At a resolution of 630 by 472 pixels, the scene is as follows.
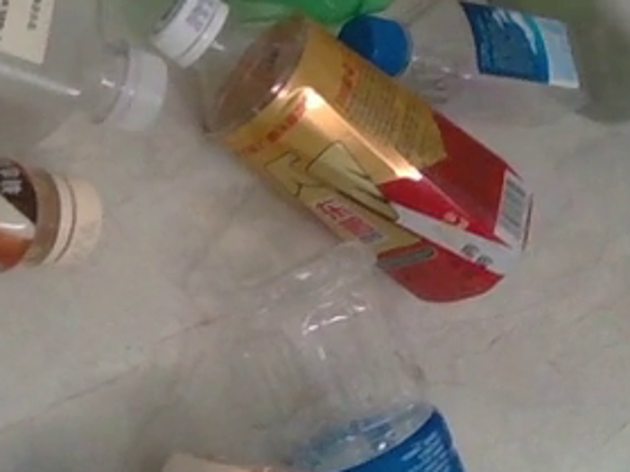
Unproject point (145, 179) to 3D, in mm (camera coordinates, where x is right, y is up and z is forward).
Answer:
(-68, 23, 356)

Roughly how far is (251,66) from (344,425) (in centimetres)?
13.9

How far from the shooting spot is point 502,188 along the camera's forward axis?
0.392m

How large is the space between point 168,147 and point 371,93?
87 millimetres

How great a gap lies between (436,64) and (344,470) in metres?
0.196

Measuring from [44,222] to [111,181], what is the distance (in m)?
0.060

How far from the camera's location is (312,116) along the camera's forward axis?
1.117 feet

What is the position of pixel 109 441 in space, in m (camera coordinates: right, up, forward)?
(-0.073, -0.072, 0.324)

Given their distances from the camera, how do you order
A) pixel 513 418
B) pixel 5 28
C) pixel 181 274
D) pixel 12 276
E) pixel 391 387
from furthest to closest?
pixel 513 418
pixel 181 274
pixel 391 387
pixel 12 276
pixel 5 28

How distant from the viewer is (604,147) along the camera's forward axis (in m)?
0.583

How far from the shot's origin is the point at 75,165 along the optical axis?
0.337 metres

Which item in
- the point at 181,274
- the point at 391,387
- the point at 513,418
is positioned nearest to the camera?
the point at 391,387

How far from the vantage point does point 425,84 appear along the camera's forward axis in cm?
42.6

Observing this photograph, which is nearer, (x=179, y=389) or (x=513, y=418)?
(x=179, y=389)

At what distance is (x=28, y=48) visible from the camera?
0.889 ft

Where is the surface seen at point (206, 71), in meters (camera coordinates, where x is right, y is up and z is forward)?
(-0.044, 0.067, 0.355)

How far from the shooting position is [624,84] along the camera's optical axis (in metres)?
0.530

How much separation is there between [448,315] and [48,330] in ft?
0.685

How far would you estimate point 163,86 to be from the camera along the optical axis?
319 mm

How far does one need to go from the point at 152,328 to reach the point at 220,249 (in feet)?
0.153

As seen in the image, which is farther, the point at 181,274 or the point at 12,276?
the point at 181,274

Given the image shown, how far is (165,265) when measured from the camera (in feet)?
1.160

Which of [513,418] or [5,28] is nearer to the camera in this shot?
[5,28]
